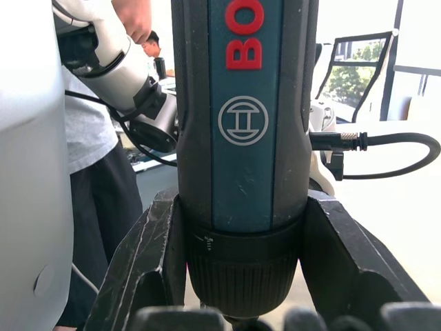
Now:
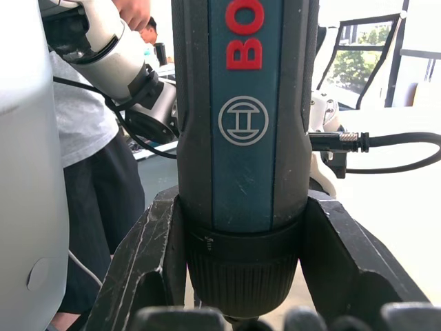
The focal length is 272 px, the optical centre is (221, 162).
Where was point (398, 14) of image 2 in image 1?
[390, 32]
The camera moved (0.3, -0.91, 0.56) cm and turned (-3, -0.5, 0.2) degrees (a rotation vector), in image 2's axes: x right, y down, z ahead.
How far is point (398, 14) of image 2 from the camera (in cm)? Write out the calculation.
Same point in image 1: (390, 32)
Lens distortion: small
Corrected for the turn = (390, 32) rotated by (3, 0.5, -0.2) degrees = (397, 13)
Disparity in x = 397 - 398 = -1 px, too small to triangulate
Estimated depth: about 95.8 cm
